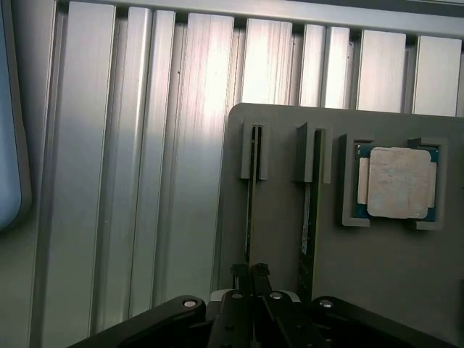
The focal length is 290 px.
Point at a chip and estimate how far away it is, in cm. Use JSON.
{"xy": [395, 183], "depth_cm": 17.5}
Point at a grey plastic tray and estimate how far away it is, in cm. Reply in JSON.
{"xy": [279, 239], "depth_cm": 18.6}
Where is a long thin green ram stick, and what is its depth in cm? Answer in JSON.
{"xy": [250, 196], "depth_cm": 18.3}
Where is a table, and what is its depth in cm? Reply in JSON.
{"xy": [145, 181], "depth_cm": 19.1}
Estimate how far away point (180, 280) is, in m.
0.190
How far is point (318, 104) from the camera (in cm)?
19.5
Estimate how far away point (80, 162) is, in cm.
18.9
